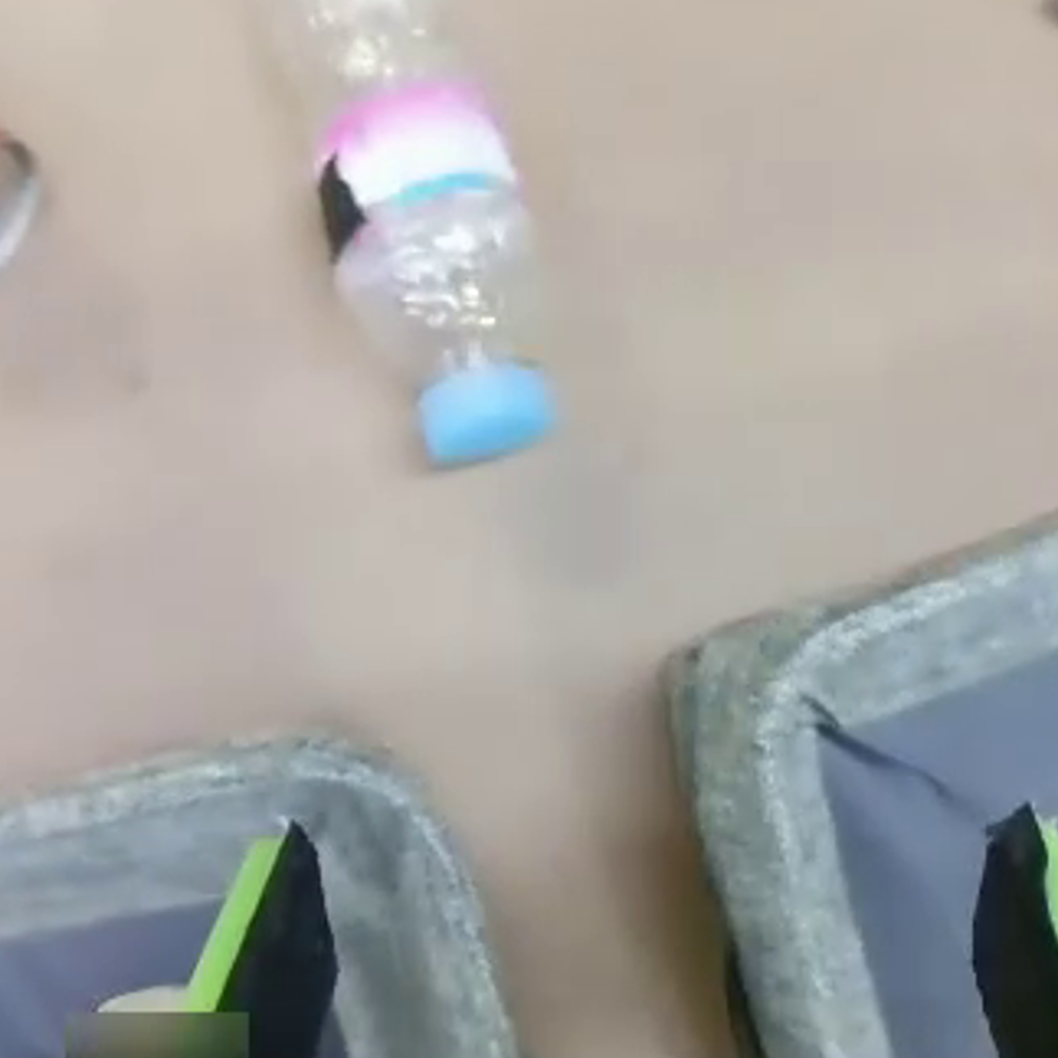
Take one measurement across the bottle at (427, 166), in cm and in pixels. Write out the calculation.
True size ≈ 4.9 cm
Endpoints: (319, 192), (505, 149)
Size in the image = √((505 - 319)² + (192 - 149)²) = 191 px
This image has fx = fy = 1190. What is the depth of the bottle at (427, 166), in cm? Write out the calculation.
Depth = focal length × true size / size in the image = 1190 × 4.9 / 191 = 30.5 cm
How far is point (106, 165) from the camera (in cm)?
32.5
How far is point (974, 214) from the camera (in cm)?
36.6
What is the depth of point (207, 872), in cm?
29.5
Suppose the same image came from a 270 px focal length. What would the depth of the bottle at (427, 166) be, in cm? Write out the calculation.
Depth = focal length × true size / size in the image = 270 × 4.9 / 191 = 6.9 cm
